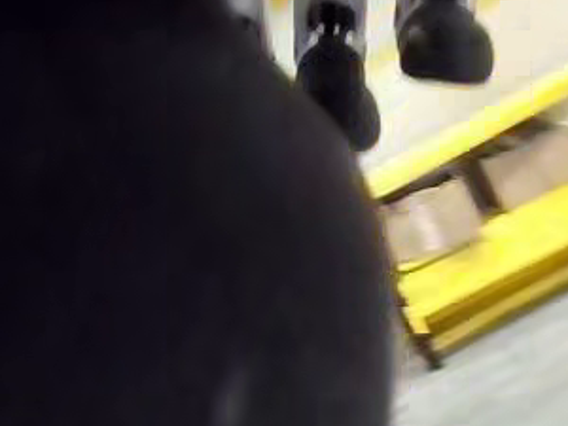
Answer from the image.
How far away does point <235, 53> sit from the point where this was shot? 6.1 cm
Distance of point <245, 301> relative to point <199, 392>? 0.9 cm
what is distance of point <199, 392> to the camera 5.2 cm
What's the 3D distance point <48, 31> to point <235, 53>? 1.9 cm
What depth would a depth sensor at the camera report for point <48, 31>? 5.1 cm
